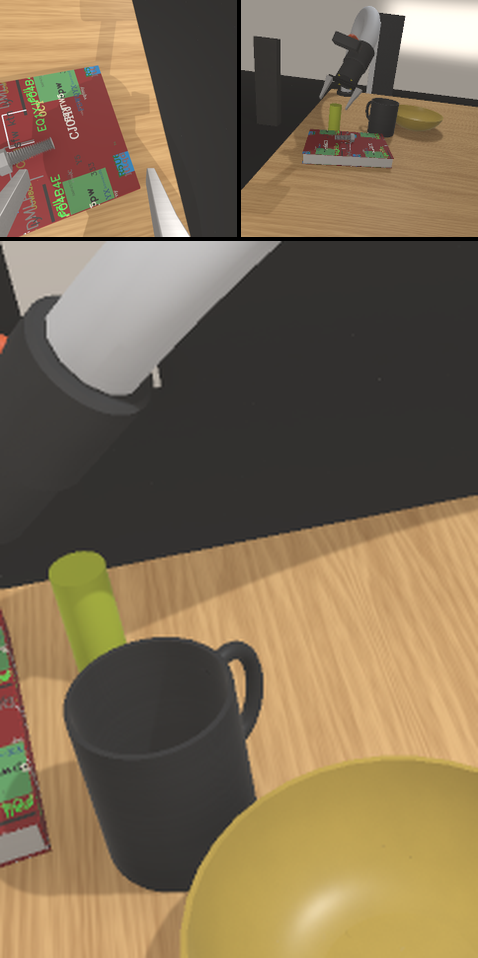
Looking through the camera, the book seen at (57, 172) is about 20.3 centimetres away.
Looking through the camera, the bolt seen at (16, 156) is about 18.6 centimetres away.
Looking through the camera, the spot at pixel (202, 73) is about 117.0 centimetres away.
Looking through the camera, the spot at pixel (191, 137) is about 104.2 centimetres away.
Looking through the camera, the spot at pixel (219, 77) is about 119.1 centimetres away.
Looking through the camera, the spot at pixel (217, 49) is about 124.7 centimetres away.
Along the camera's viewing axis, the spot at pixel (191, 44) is 120.9 centimetres out.
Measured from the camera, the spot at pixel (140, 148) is 25.6 centimetres away.
